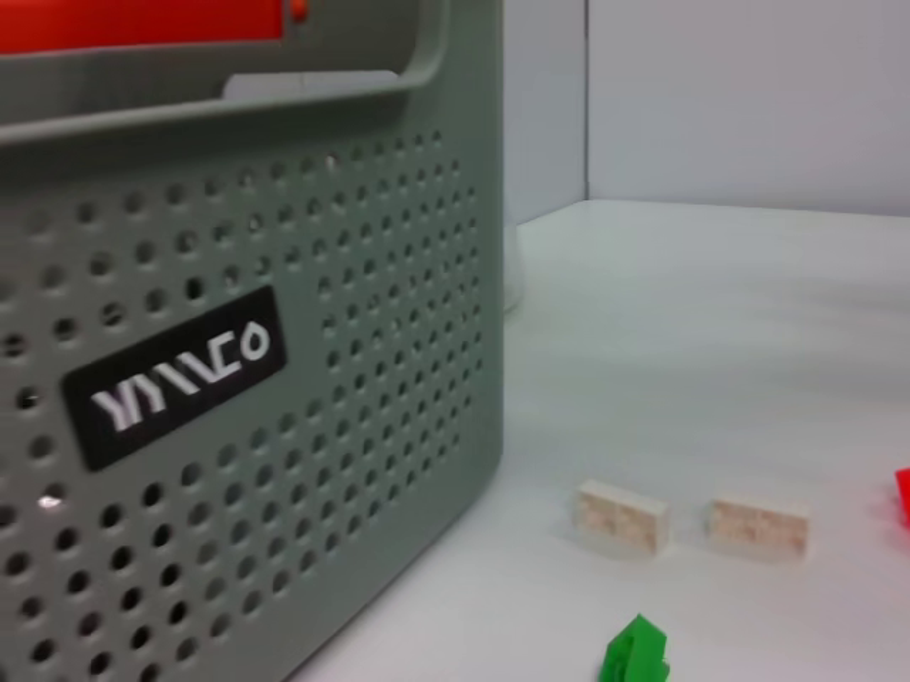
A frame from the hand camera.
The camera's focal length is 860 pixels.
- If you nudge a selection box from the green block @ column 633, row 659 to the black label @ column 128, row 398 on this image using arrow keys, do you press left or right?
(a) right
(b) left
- b
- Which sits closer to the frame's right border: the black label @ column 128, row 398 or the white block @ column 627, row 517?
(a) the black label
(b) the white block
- b
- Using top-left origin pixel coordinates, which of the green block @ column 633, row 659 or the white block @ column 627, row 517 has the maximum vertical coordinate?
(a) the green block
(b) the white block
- a
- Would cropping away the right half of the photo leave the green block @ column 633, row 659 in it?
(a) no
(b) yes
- a
